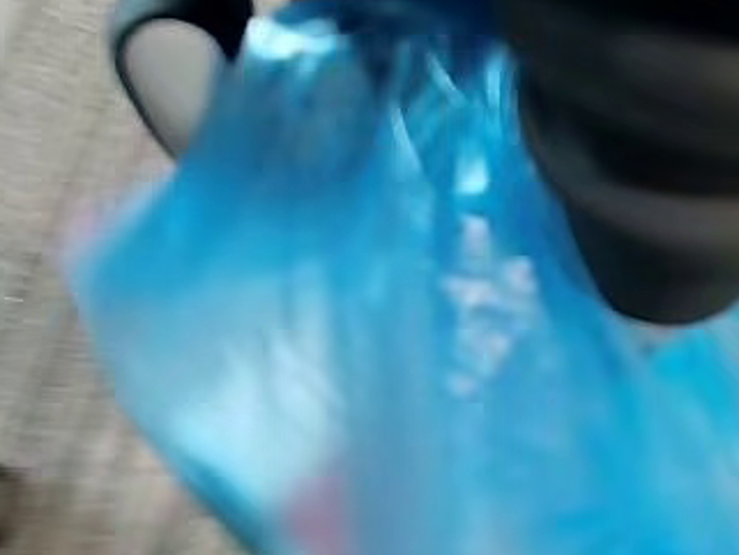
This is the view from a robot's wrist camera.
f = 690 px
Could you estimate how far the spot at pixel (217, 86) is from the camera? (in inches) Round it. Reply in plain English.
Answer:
In this image, the depth of the spot at pixel (217, 86) is roughly 4 inches.
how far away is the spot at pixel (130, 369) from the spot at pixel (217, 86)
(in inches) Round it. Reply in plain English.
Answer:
distance from the spot at pixel (217, 86) to the spot at pixel (130, 369) is roughly 2 inches
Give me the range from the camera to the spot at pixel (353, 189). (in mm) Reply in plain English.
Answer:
The distance between the lens and the spot at pixel (353, 189) is 91 millimeters.
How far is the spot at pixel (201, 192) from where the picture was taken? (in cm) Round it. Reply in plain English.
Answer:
The distance between the lens and the spot at pixel (201, 192) is 10 centimeters.
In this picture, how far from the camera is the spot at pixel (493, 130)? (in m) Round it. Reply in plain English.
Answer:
The spot at pixel (493, 130) is at a depth of 0.08 meters.
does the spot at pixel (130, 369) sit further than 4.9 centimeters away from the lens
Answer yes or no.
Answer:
Yes.
